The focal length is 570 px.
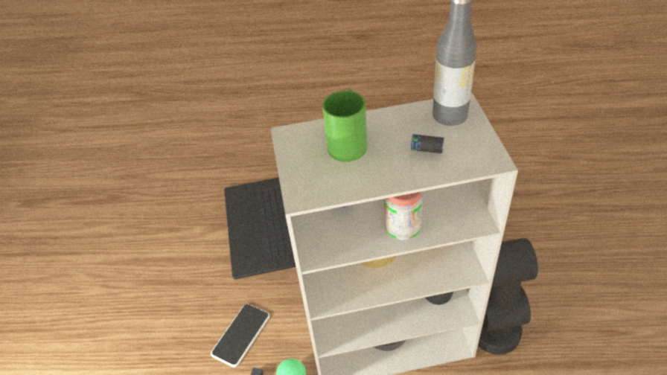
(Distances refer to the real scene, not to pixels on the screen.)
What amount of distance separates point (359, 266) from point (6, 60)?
1950mm

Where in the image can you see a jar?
[403,215]

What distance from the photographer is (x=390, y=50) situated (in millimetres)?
2191

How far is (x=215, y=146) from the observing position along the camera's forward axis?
188.7cm

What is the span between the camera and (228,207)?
167.9 cm

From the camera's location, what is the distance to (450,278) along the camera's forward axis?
1109 mm

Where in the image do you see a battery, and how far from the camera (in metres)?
(427, 143), 0.900 metres

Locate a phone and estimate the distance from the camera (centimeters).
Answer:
(240,335), 139.6 centimeters

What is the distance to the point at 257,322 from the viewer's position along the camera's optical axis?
4.646 ft

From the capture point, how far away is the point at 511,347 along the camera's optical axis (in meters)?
1.303

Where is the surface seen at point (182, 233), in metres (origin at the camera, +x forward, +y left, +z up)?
(1.641, 0.431, -0.131)

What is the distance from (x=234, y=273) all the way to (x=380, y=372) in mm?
468

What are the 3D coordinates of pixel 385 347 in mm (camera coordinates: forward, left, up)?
(1329, -120, -370)

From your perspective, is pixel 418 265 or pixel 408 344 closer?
pixel 418 265

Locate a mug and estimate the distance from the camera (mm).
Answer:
[346,129], 866 mm

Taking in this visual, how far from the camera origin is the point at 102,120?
6.634 ft

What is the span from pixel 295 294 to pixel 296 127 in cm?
62.0

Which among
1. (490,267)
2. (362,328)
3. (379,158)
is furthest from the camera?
(362,328)

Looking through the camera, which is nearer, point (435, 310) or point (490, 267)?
point (490, 267)

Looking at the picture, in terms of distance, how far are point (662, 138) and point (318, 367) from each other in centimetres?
129.1

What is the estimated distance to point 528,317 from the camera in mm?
1243
